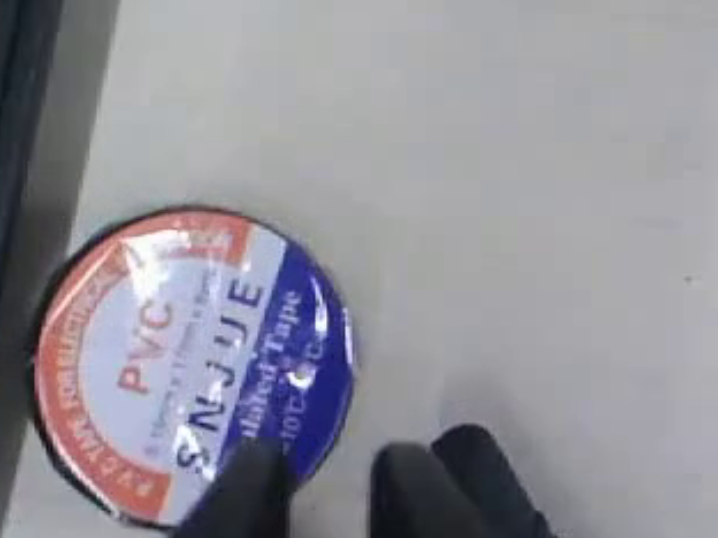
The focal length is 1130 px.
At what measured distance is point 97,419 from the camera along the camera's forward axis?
177mm

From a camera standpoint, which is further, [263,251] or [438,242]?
[438,242]

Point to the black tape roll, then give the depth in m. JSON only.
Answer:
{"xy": [194, 366], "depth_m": 0.180}

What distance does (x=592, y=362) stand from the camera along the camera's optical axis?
0.689 ft

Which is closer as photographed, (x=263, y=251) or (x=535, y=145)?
(x=263, y=251)

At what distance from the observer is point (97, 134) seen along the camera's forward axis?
19.6 centimetres

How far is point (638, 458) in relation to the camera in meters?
0.211

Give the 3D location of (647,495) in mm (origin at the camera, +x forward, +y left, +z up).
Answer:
(212, -52, -41)

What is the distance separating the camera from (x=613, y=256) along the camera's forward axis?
211 mm

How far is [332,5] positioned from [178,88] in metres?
0.032

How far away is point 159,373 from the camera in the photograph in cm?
17.9

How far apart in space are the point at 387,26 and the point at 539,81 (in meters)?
0.030

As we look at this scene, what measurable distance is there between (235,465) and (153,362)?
0.071 metres

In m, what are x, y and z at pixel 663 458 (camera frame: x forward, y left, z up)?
(0.212, -0.055, -0.035)

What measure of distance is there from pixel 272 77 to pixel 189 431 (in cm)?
6.5

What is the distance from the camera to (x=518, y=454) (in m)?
0.208

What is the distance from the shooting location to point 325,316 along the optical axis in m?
0.183
